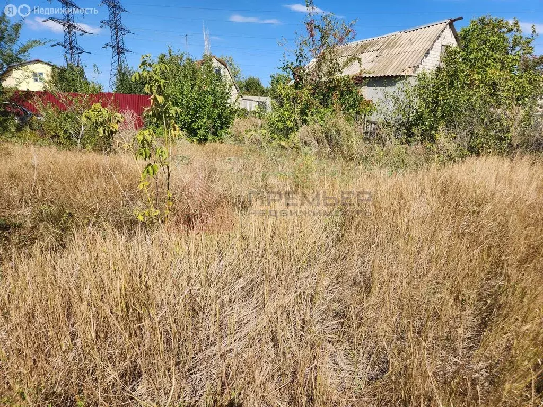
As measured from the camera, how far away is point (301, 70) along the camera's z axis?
25.1ft

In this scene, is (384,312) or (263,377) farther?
(384,312)

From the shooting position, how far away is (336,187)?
3.53 m

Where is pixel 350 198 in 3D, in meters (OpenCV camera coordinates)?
(0.97, -0.06, 3.31)

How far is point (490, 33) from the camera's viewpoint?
24.8 ft

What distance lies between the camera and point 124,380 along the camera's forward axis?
129 cm

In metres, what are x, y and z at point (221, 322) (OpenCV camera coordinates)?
(-0.30, 0.73, 1.64)

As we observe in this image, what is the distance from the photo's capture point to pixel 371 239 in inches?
99.1

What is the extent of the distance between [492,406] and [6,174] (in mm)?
4963

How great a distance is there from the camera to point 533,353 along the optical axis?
1.31 metres

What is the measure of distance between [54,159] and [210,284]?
3.72 meters

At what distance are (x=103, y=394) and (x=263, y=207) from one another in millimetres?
2088

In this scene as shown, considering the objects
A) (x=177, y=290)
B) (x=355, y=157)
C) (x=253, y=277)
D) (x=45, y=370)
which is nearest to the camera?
(x=45, y=370)

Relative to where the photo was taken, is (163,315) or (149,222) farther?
(149,222)

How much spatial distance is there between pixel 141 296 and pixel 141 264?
0.87ft

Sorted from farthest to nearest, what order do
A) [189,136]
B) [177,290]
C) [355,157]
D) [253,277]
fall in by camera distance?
[189,136] > [355,157] > [253,277] > [177,290]

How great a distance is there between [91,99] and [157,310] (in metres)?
9.12

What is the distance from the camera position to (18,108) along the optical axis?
22.6 feet

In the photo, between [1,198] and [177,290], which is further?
[1,198]

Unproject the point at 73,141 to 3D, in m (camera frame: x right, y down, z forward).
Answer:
(-4.90, -1.53, 6.62)

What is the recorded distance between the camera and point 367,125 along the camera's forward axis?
7195 millimetres

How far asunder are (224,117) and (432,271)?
10.5 m

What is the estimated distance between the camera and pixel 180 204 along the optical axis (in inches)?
131
